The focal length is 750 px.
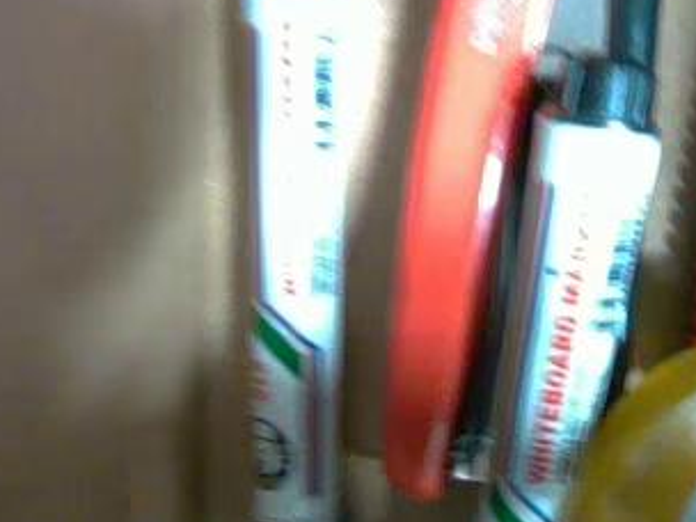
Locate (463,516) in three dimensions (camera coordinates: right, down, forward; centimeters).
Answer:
(2.2, 4.8, 13.7)

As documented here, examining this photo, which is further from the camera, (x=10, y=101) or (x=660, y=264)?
(x=10, y=101)

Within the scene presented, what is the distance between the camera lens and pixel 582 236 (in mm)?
98

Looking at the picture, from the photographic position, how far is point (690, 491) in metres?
0.095

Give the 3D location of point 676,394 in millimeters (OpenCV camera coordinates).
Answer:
(46, 19, 98)

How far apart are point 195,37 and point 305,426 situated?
0.071 metres

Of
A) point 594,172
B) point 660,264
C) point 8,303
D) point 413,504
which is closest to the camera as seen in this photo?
point 594,172

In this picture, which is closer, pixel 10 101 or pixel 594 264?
pixel 594 264

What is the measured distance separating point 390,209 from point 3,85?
7.8 centimetres

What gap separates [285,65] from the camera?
0.123 m

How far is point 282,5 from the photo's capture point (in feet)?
0.399

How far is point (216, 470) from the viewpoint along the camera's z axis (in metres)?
0.151

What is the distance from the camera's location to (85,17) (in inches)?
5.80

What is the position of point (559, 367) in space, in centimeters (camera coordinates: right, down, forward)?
(3.0, 1.5, 10.2)

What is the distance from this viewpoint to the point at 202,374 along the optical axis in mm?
150

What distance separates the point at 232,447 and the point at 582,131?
9.2 cm

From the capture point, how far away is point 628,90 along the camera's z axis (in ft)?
0.315

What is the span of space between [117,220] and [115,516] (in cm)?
6.0

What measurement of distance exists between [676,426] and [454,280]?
0.039 m

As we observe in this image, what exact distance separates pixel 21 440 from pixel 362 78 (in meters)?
0.101

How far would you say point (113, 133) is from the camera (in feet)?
0.490

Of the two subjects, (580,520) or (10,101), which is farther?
(10,101)

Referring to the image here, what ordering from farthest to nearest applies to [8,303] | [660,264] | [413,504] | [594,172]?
[8,303], [413,504], [660,264], [594,172]
